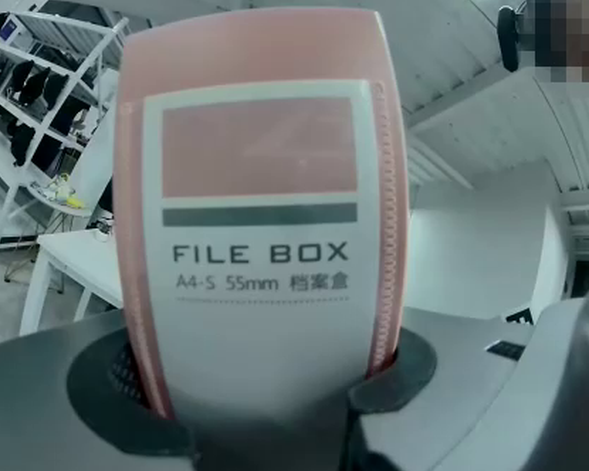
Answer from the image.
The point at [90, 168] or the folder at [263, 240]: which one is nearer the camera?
the folder at [263, 240]
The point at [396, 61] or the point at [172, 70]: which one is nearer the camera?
the point at [172, 70]
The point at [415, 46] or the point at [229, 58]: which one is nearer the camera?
the point at [229, 58]
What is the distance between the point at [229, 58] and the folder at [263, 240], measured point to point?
53 mm
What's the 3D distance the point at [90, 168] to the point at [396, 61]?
2705 mm
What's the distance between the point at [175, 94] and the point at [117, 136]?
23 mm
